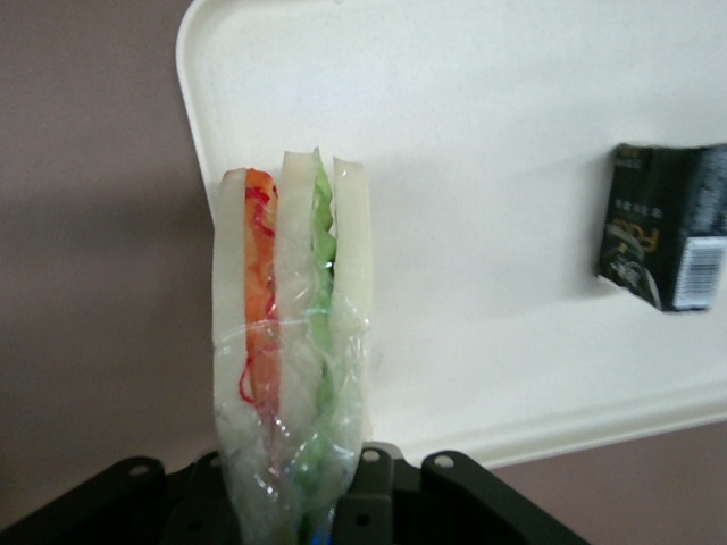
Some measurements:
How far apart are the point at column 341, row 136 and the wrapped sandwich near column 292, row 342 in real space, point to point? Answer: 130 mm
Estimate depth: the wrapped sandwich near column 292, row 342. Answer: 112 mm
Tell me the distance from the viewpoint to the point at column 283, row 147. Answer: 209 mm
